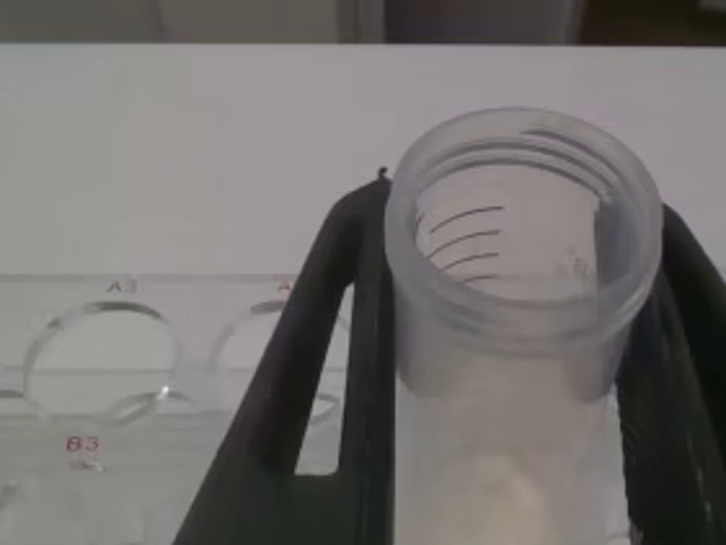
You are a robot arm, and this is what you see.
For the log: distance between pixel [187, 244] and pixel [65, 523] in cm?
13.2
Please report the distance between the lens and pixel [533, 223]. (in cm)
12.5
which one closer to camera, pixel [99, 497] or pixel [187, 244]?
pixel [99, 497]
I'd like the distance from the camera to pixel [40, 11]. (in cm)
124.1
How far back from the lens is pixel [65, 523] in cm?
15.4
Tell me how far into the scene pixel [479, 16] sits, measured from the camera. (in cm)
110.7
Estimate the distance between the camera and pixel [164, 91]. (in cm)
31.7
How far from pixel [99, 497] is pixel [40, 11] in cm?
123.5
